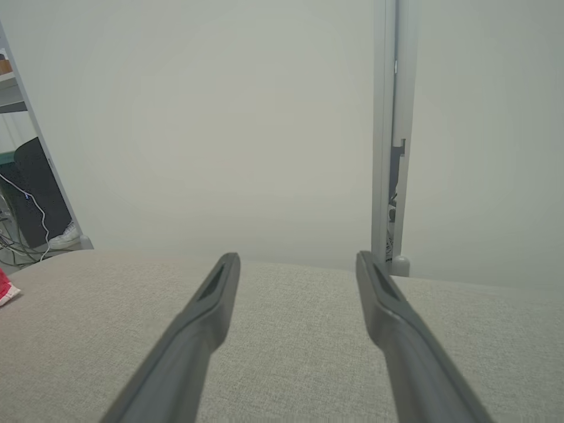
Next: the spot at [251, 348] or the spot at [474, 191], which is closer to the camera?
spot at [251, 348]

What's the additional depth of the spot at [352, 118] compared with the spot at [53, 301] (meters)? Just the number.
0.195

What distance is the spot at [550, 23] from the camera at (meters)? Just the number.
0.434

